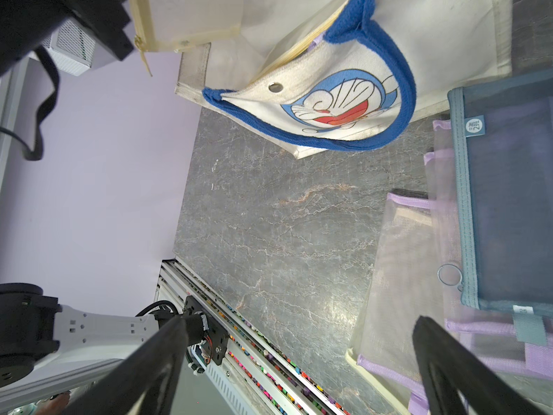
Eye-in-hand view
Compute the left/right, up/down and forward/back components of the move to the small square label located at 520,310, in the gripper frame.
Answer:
Right: 21.7 centimeters, then down: 10.7 centimeters, then forward: 10.1 centimeters.
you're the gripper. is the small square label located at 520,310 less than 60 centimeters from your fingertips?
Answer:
Yes.
